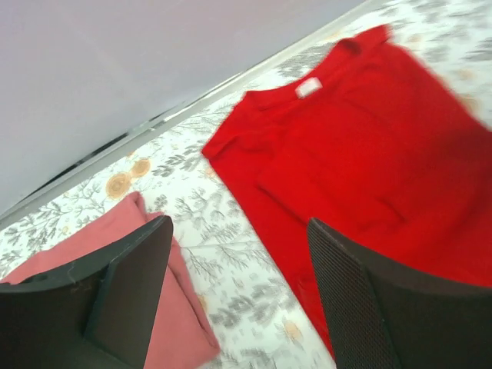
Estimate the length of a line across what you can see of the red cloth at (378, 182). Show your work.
Actual size ≈ 24.4 cm
Edges: (270, 253), (475, 120)
Size in pixels = √((475 − 270)² + (253 − 120)²) = 244 px
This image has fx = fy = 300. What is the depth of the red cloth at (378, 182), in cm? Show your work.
Depth = focal length × actual size / size in pixels = 300 × 24.4 / 244 = 30.0 cm
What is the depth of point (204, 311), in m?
0.318
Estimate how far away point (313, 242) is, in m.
0.135
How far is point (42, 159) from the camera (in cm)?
43.7
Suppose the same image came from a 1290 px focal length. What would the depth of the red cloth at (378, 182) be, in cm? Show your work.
Depth = focal length × actual size / size in pixels = 1290 × 24.4 / 244 = 129.0 cm
